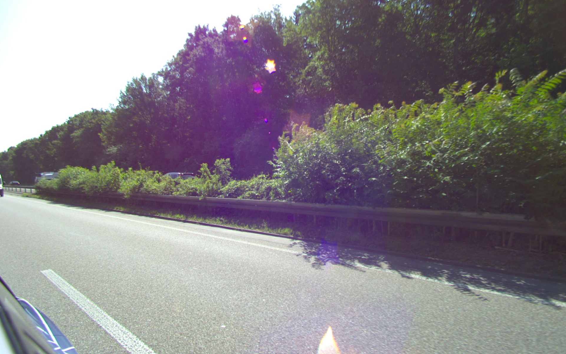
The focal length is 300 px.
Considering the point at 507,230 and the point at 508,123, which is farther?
the point at 508,123

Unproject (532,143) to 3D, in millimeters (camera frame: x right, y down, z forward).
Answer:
(4346, -565, 5220)

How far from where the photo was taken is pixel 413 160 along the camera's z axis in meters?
6.08

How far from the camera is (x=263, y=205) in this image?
882 centimetres

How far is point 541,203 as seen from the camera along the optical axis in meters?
4.64

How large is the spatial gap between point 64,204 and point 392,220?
21.8 metres

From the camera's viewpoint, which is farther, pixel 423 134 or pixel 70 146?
pixel 70 146

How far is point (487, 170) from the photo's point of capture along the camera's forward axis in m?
5.23

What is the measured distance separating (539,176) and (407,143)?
2387mm

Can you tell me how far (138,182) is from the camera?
14.4m

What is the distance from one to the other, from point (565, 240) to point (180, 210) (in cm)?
1139

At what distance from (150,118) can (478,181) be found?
53.8 meters

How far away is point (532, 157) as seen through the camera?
16.1 ft

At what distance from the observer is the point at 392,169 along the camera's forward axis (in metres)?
6.47

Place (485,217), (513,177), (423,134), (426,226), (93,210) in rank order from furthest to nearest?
(93,210) > (423,134) > (426,226) > (485,217) > (513,177)

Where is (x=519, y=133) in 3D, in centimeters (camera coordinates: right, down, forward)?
(436, -78, 552)

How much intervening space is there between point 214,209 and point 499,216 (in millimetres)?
8277

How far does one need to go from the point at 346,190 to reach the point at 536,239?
355 cm

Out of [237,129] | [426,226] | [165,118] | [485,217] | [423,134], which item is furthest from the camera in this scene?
[165,118]

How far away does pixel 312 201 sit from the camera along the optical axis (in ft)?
25.4

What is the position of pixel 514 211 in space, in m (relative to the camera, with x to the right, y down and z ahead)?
(4.04, 0.58, 5.23)

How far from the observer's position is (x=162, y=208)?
13.1m

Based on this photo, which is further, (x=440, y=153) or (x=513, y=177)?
(x=440, y=153)
